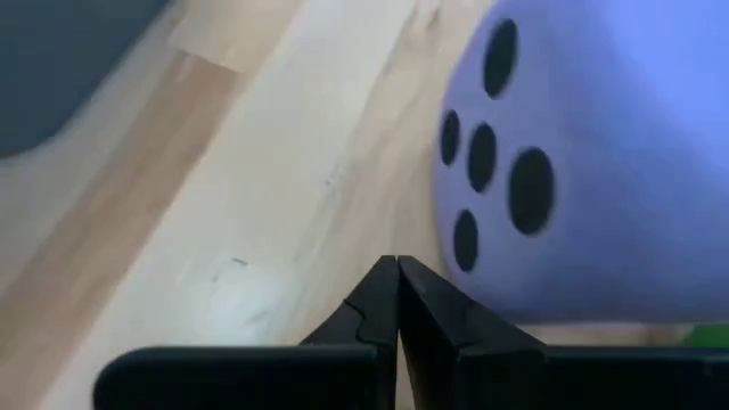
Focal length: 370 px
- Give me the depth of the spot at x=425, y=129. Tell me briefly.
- The camera is separated from the spot at x=425, y=129 by 14.2cm.
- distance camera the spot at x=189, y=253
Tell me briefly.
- The z-distance from the camera to the spot at x=189, y=253 is 11.5cm.
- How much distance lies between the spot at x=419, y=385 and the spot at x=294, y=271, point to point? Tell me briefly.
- Measured point to point, the spot at x=419, y=385 and the spot at x=294, y=271 are 5.4cm apart.
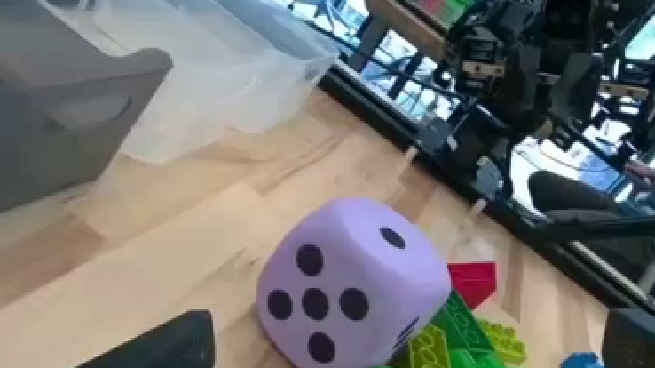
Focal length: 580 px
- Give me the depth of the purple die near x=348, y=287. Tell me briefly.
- The camera is separated from the purple die near x=348, y=287 by 28.5cm.
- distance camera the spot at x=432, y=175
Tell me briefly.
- The z-distance from the camera to the spot at x=432, y=175 is 72.2cm.
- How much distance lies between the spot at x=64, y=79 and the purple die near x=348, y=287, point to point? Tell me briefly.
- Measured point to point, the spot at x=64, y=79 and the purple die near x=348, y=287 are 15.9cm apart.
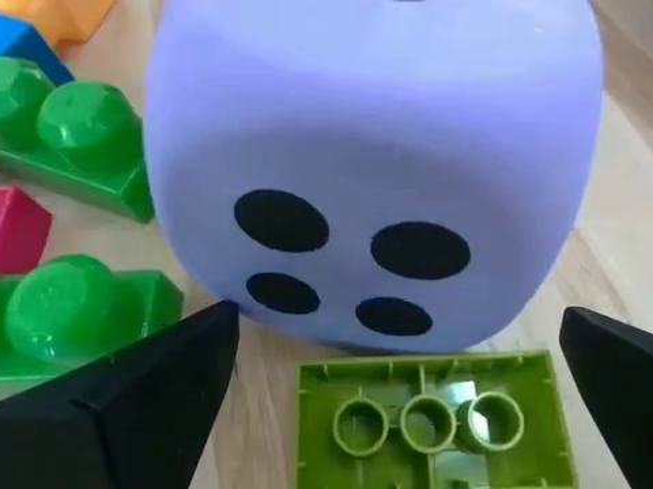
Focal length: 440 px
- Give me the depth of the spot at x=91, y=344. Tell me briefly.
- The camera is separated from the spot at x=91, y=344 by 11.1cm.
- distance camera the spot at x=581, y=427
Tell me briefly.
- The z-distance from the camera to the spot at x=581, y=427 is 11.7cm.
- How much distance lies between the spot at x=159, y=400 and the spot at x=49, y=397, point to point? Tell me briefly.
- Measured point to point, the spot at x=159, y=400 and the spot at x=49, y=397 are 1.6cm apart.
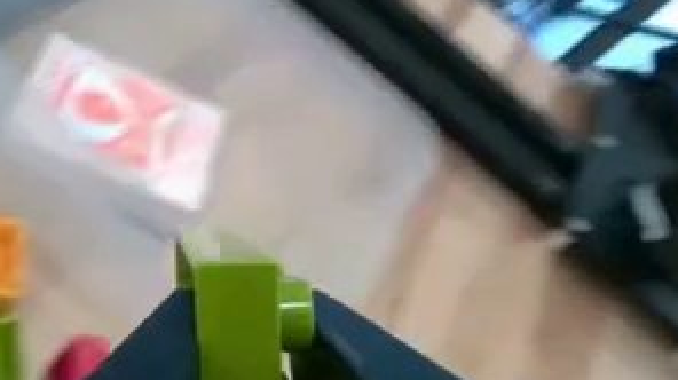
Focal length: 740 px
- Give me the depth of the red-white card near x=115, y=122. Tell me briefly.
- The camera is separated from the red-white card near x=115, y=122 by 32.1cm.
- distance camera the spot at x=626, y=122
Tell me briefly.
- The z-distance from the camera to the spot at x=626, y=122 is 57.6cm.
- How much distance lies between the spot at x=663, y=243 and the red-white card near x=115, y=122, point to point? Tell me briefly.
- Measured point to point, the spot at x=663, y=243 and the red-white card near x=115, y=122 are 34.0cm apart.
